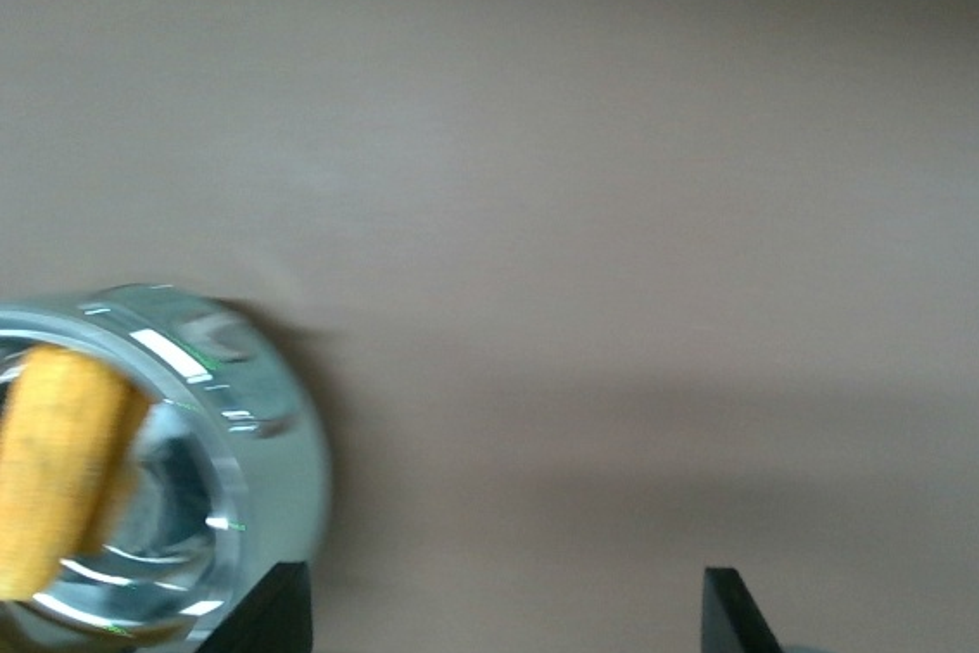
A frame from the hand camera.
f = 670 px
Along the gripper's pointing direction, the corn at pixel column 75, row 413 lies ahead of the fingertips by 18.6 centimetres.
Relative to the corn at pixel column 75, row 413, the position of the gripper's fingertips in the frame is lower.
